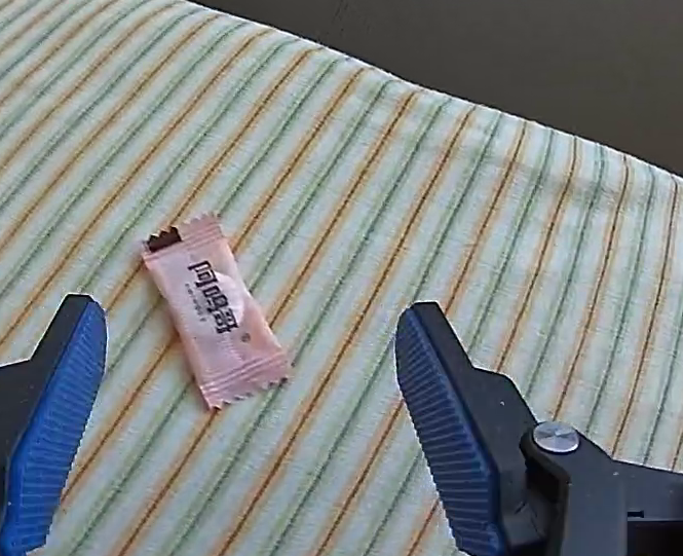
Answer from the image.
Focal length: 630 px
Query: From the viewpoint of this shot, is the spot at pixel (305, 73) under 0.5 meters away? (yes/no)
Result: yes
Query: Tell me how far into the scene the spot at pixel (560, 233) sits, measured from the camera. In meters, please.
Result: 0.178 meters
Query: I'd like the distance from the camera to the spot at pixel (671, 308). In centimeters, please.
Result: 16.7 centimeters
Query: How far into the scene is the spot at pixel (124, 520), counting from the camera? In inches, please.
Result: 5.2 inches
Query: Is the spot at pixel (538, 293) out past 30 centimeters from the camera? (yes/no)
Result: no
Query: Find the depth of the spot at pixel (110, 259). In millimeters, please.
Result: 161 millimeters
